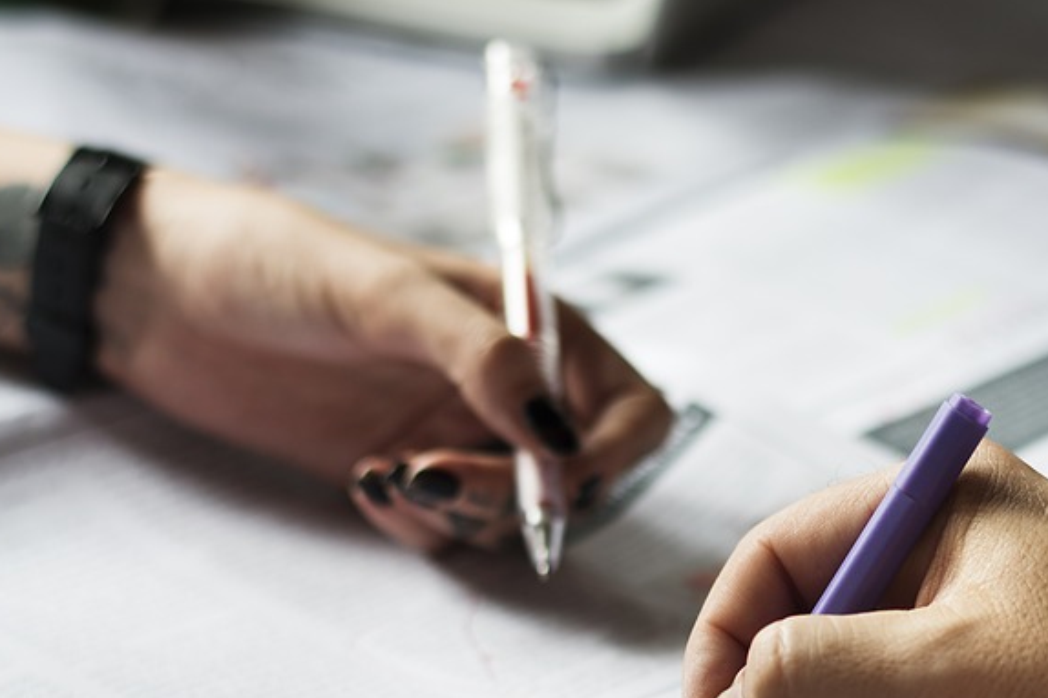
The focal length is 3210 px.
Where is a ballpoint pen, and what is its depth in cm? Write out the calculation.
Position in the image: (526, 267)
Edges: (512, 42), (544, 576)
Apparent size = √((544 − 512)² + (576 − 42)²) = 535 px
Physical size ≈ 13.5 cm
Depth = focal length × physical size ÷ apparent size = 3210 × 13.5 ÷ 535 = 81.0 cm
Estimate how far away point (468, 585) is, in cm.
78.3
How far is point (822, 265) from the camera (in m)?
0.934
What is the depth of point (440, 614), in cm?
77.1
